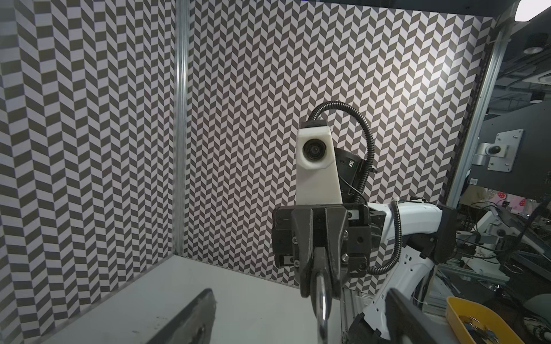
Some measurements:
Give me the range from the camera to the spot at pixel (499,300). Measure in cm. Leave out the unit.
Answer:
91.7
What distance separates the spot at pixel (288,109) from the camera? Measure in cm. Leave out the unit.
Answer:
69.6
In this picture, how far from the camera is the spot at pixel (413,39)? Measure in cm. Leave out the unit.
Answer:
60.0
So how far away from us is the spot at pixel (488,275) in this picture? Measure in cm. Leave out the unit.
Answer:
101.8
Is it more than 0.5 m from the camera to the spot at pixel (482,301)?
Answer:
yes
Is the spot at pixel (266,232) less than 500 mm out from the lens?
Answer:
no
